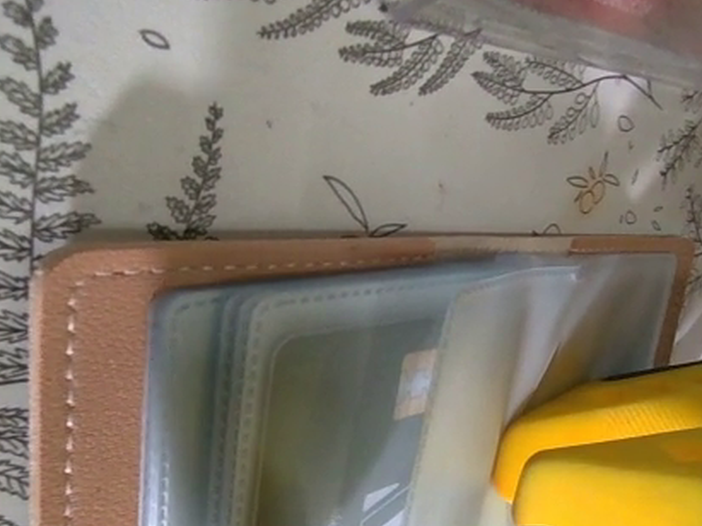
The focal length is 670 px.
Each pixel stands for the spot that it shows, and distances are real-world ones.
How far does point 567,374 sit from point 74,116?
0.112 metres

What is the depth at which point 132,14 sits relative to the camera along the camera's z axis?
76 mm

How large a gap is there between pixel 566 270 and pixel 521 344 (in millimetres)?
19

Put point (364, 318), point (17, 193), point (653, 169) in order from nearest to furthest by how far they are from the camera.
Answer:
point (17, 193)
point (364, 318)
point (653, 169)

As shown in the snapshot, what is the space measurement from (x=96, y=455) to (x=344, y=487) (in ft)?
0.130

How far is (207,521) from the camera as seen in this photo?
0.294ft

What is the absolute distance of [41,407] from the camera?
3.01 inches

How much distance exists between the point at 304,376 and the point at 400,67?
0.047 m

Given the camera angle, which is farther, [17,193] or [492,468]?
[492,468]

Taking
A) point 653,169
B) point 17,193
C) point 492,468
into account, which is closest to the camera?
point 17,193

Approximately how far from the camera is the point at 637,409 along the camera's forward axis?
130 mm

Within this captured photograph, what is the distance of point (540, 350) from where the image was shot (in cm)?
13.4

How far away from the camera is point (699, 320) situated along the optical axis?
19.5 cm

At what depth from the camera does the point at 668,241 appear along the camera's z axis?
16.5 cm

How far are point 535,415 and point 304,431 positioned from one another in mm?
59

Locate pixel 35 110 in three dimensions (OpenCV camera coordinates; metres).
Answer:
(-0.032, -0.015, 0.072)

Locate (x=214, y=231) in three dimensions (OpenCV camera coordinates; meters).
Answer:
(-0.017, -0.004, 0.088)

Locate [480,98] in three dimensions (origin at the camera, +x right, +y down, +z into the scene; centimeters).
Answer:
(2.2, -2.7, 11.1)

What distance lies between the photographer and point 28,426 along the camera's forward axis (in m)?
0.080

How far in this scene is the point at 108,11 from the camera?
0.244ft

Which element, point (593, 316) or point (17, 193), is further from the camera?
point (593, 316)

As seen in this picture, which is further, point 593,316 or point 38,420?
point 593,316
